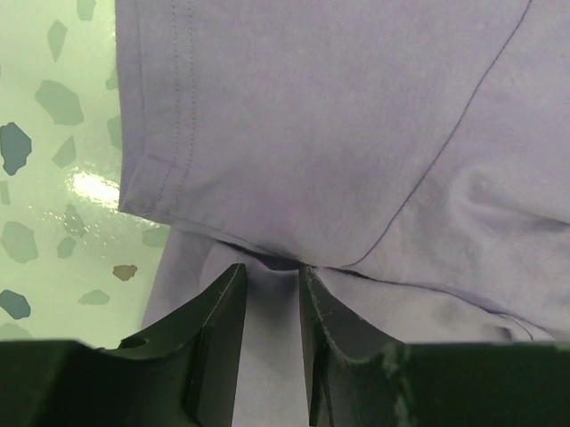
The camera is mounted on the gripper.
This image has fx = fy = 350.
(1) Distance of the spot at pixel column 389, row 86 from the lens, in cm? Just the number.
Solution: 16.0
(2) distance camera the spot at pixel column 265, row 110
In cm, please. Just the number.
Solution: 15.6
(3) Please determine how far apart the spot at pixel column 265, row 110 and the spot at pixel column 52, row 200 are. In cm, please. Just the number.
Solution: 10.4
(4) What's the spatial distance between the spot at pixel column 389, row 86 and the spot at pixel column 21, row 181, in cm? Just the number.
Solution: 17.0
